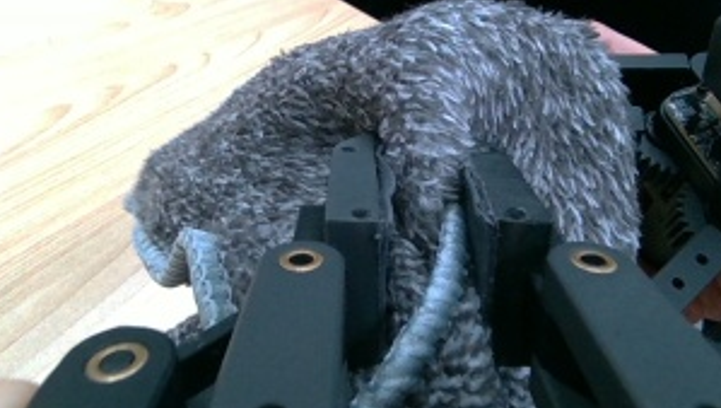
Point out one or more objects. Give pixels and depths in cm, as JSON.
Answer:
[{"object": "cloth", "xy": [478, 88], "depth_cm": 10.7}]

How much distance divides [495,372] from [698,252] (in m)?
0.104

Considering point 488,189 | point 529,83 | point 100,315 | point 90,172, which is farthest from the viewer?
point 90,172

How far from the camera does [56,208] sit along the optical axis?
24.3 cm

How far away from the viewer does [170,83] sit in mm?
341

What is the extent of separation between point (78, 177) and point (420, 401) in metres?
0.235

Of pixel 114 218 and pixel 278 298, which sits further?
pixel 114 218

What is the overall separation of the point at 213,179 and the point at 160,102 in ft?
0.696

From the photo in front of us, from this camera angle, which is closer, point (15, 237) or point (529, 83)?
point (529, 83)

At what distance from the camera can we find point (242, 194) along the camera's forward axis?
0.430 feet

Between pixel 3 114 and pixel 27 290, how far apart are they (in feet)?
0.381

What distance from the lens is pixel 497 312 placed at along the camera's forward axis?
8.4 cm

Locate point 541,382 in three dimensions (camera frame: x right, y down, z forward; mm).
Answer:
(25, 25, 75)

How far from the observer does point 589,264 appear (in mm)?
74

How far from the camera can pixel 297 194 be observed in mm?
123

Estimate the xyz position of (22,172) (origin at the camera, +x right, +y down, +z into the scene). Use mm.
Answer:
(-163, -15, 252)

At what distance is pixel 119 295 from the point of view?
225mm

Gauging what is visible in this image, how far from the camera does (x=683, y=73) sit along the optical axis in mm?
180
